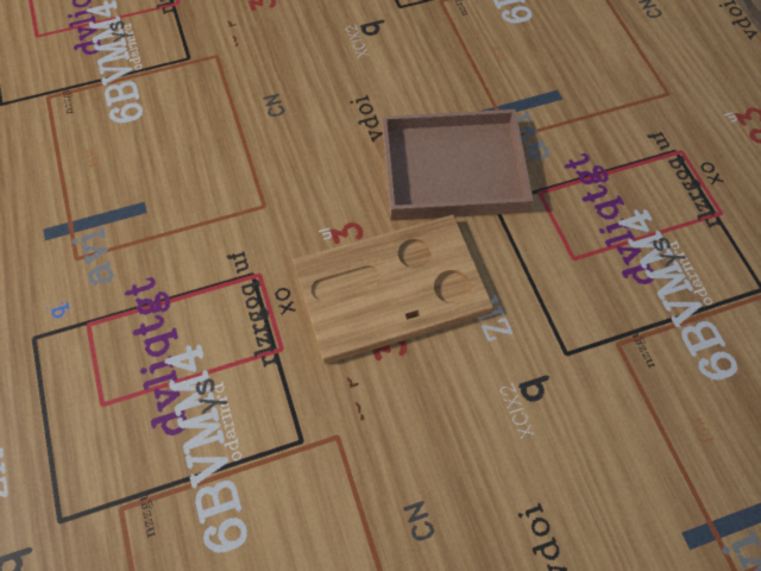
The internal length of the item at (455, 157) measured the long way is 110 millimetres.
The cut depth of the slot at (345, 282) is 3 millimetres.
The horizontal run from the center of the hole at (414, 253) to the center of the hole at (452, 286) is 42 millimetres.
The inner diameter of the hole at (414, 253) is 27 millimetres.
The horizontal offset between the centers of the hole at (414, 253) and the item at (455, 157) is 96 millimetres.
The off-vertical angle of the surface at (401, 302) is 90°.
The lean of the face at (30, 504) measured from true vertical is 90°.
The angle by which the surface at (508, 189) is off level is 0°.
